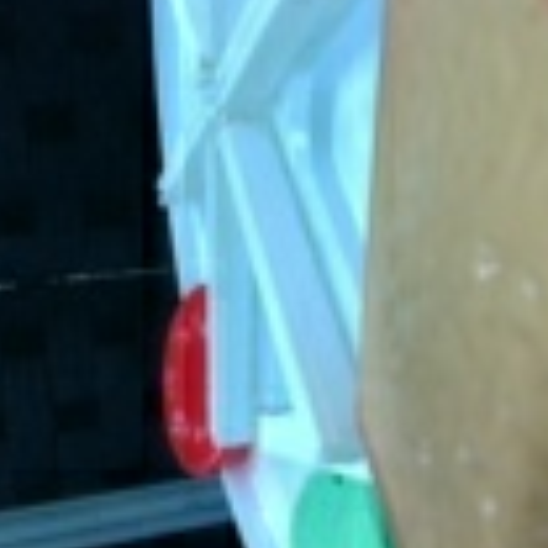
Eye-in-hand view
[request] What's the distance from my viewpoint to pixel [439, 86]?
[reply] The depth of pixel [439, 86] is 0.080 m.
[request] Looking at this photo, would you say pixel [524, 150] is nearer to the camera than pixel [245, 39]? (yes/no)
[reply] yes
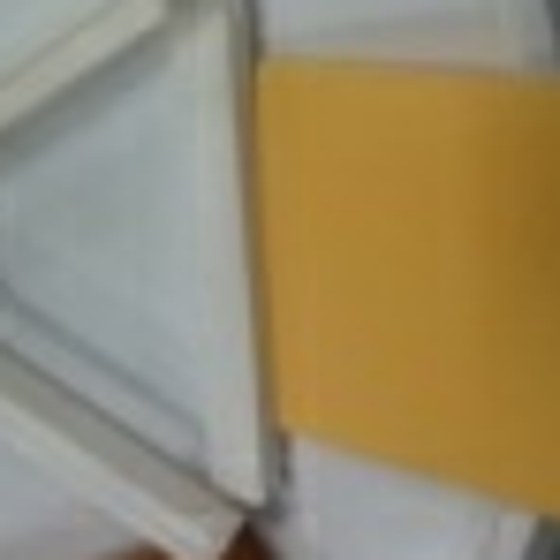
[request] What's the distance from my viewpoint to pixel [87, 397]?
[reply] The depth of pixel [87, 397] is 0.200 m.
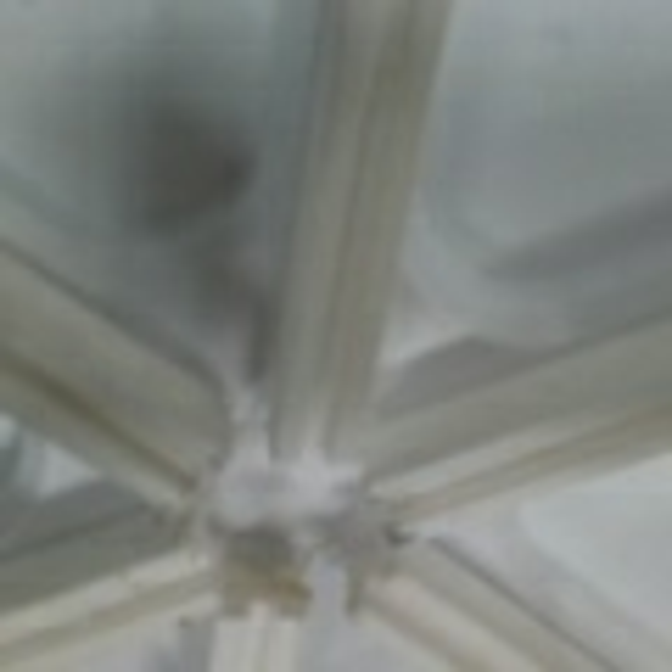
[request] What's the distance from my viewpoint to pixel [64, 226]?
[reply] The depth of pixel [64, 226] is 0.079 m.
